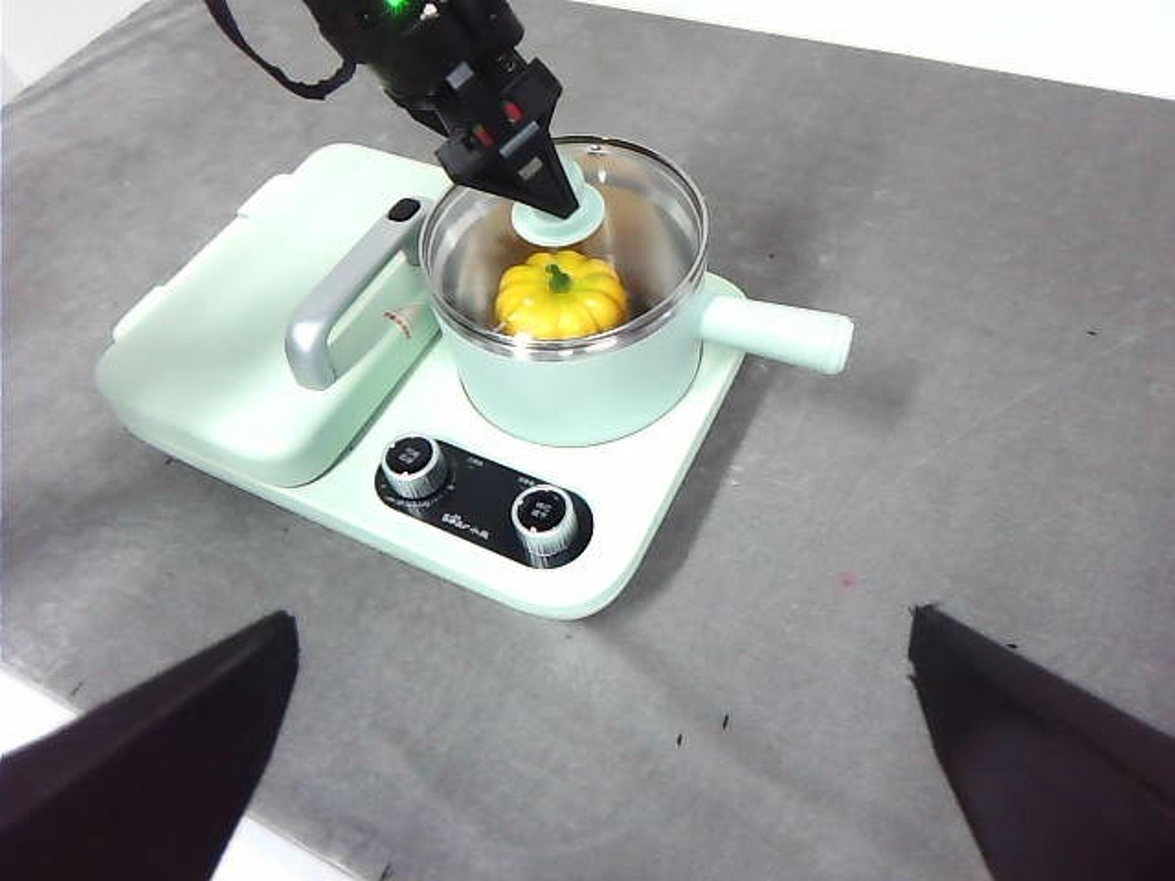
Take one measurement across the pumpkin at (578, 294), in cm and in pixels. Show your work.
True size: about 7.8 cm
Edges: (496, 294), (626, 294)
Size in pixels = 626 - 496 = 130 px
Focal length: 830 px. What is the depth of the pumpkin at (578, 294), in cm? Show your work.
Distance = focal length * true size / size in pixels = 830 * 7.8 / 130 = 49.8 cm
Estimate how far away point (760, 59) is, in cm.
77.0
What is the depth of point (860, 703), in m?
0.438
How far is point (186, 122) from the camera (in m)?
0.789
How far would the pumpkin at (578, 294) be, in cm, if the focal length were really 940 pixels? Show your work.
Distance = focal length * true size / size in pixels = 940 * 7.8 / 130 = 56.4 cm
